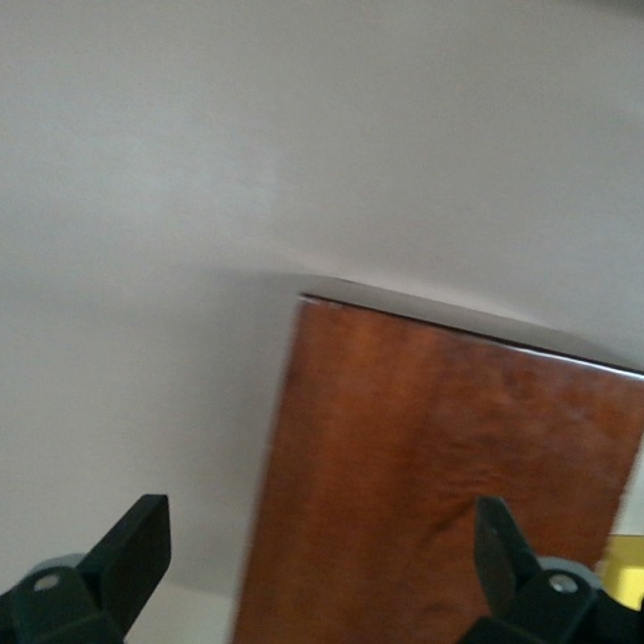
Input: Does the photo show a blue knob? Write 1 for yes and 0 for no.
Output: 0
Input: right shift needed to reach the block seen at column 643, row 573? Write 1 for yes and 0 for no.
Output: 1
